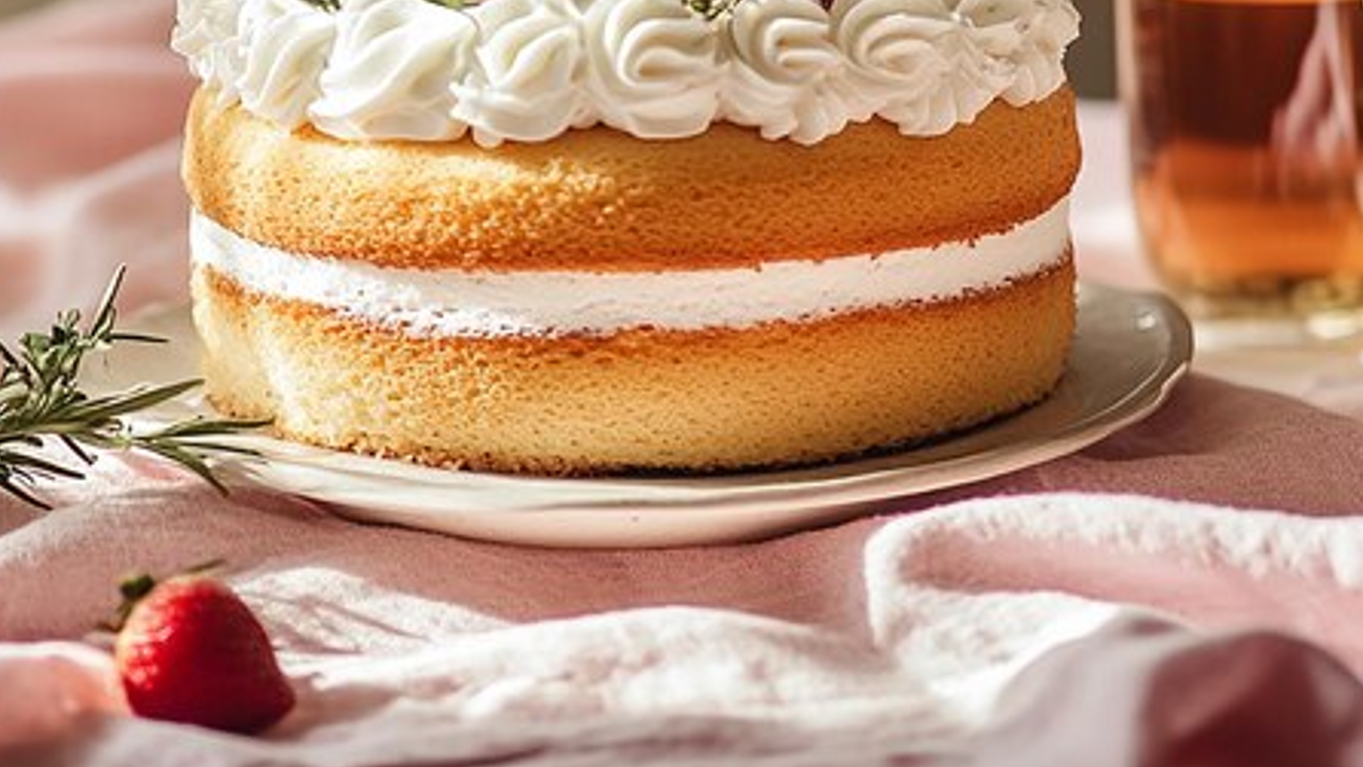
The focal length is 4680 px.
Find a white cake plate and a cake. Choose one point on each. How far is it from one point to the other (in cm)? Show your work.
White cake plate: at (710, 505), depth: about 97.7 cm
Cake: at (628, 129), depth: about 98.7 cm
Gap in the image plane: about 8.0 cm
Depth gap = 98.7 - 97.7 = 1.0 cm
Distance = sqrt(gap in the image plane^2 + depth gap^2) = sqrt(8.0^2 + 1.0^2) = 8.1 cm
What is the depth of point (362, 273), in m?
1.009
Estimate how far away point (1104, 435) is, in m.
1.027
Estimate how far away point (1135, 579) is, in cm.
95.8
